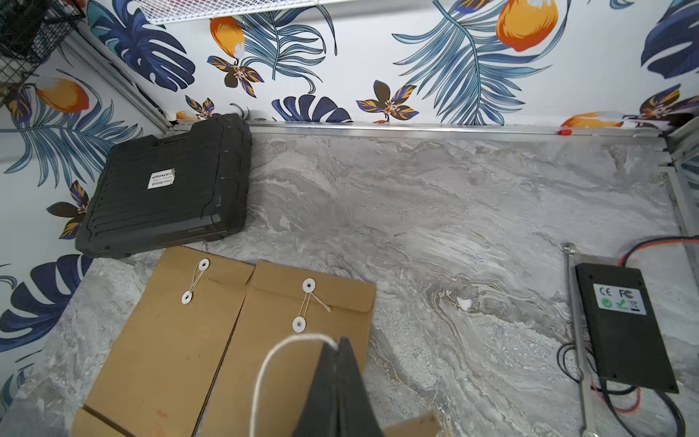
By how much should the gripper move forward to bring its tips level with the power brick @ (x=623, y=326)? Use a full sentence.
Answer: The along-axis distance from the fingertips to the power brick @ (x=623, y=326) works out to 16.6 centimeters.
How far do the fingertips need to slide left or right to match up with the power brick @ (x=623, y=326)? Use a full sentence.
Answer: In the left-right direction, the power brick @ (x=623, y=326) is displaced from the claw by 37.3 centimeters to the right.
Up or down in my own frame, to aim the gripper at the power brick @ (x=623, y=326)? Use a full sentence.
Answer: To aim directly at the power brick @ (x=623, y=326), the end effector must shift, in its own frame, down.
